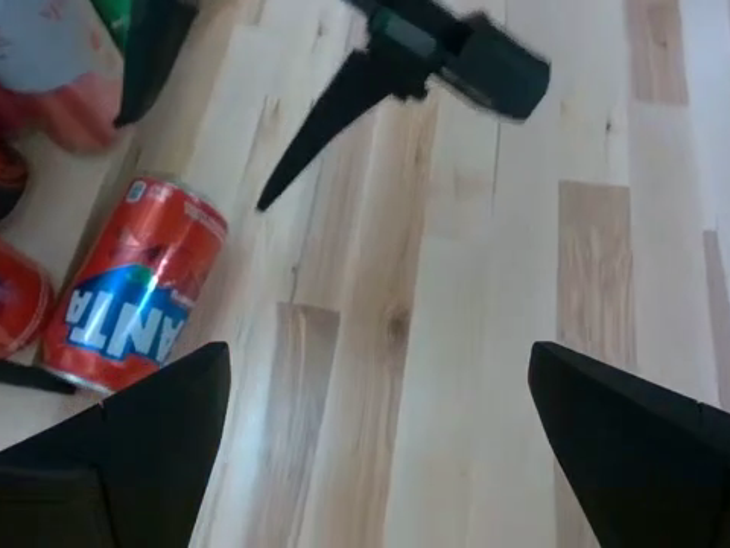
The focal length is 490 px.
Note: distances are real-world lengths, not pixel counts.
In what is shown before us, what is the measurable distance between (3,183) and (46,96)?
60 mm

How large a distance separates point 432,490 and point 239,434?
0.112 m

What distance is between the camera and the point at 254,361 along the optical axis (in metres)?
0.293

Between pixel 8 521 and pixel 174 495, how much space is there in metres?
0.036

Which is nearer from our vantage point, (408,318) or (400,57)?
(400,57)

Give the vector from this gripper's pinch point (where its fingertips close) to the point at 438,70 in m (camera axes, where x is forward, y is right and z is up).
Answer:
(0.051, 0.020, 0.085)

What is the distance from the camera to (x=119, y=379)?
23.9cm

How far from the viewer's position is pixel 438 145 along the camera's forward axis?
353mm

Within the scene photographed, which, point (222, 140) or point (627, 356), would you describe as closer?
point (627, 356)

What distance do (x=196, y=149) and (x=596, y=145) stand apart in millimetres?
284

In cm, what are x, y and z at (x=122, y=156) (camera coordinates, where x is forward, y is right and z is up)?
(30.4, -15.5, 7.5)

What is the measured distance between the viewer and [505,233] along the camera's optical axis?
32.8 cm

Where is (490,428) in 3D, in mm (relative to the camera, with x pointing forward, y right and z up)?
(283, 70, -87)

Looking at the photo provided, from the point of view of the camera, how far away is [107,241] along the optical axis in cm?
25.5

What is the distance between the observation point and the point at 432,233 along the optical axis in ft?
1.074

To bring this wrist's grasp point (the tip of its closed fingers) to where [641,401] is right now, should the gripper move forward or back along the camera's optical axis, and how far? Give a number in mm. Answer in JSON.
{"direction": "back", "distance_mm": 32}

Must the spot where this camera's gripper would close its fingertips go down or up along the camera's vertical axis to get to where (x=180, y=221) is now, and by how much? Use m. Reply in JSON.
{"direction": "up", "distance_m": 0.049}

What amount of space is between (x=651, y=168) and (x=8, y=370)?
41.0cm

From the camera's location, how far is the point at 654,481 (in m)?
0.073

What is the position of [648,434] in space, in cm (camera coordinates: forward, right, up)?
(7.4, 4.1, -2.3)

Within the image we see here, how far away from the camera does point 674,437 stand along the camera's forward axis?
69mm

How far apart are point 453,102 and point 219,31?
19.6cm

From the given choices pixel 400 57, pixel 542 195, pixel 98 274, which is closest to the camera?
pixel 400 57

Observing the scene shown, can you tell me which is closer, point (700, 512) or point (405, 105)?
point (700, 512)

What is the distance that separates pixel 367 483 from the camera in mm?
269

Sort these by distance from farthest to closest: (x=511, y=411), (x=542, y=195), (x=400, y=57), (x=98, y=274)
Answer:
(x=542, y=195) → (x=511, y=411) → (x=98, y=274) → (x=400, y=57)

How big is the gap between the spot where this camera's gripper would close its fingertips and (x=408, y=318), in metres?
0.197
